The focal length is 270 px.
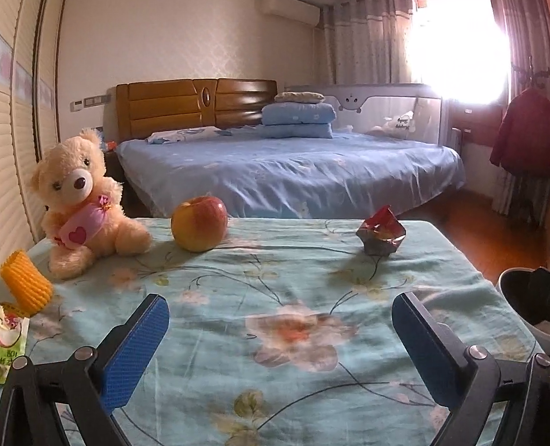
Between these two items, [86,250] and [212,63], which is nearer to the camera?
[86,250]

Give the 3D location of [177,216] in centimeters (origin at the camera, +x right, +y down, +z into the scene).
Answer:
(-14.7, -0.9, 39.4)

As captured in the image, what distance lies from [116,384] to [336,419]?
0.169 meters

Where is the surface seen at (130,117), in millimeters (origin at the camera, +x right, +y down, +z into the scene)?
(-1256, -899, 1975)

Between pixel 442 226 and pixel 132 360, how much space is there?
1.898 meters

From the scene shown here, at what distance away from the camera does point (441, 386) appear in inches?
2.43

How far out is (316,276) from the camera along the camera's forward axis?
1.146ft

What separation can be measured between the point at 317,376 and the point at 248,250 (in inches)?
9.39

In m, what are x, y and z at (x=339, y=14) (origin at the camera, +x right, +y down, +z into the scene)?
(0.787, -2.571, 2.550)

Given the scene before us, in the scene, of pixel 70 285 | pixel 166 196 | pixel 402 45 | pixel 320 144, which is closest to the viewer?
pixel 70 285

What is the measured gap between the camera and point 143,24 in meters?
1.776

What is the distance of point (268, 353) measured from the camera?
0.232 meters

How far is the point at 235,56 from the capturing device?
245.1 centimetres

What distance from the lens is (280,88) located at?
2.902 m

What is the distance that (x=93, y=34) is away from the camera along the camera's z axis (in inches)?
60.12

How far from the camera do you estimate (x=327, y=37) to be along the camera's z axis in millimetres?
2770

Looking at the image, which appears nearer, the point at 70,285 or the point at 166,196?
the point at 70,285

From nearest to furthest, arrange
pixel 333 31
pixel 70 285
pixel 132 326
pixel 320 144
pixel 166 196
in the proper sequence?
1. pixel 132 326
2. pixel 70 285
3. pixel 166 196
4. pixel 320 144
5. pixel 333 31

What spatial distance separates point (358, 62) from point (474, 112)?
1418mm

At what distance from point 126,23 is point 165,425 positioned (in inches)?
109.60

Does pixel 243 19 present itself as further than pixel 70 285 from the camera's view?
Yes

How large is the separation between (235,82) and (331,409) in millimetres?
2868

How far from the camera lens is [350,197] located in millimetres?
777
